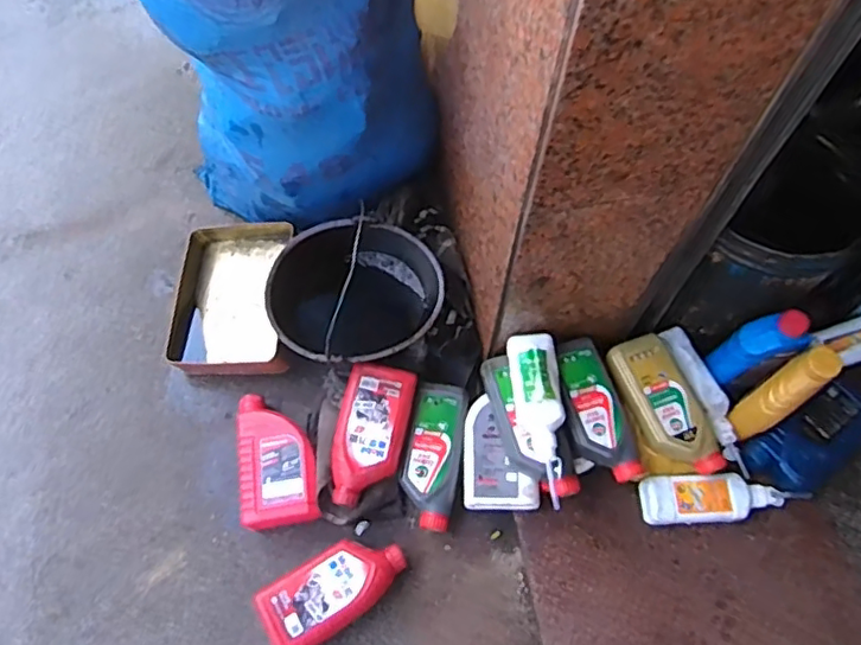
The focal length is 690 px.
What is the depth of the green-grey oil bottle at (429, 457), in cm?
114.4
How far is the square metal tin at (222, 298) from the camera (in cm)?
128.3
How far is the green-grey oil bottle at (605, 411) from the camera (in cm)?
110.4
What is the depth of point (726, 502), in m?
1.10
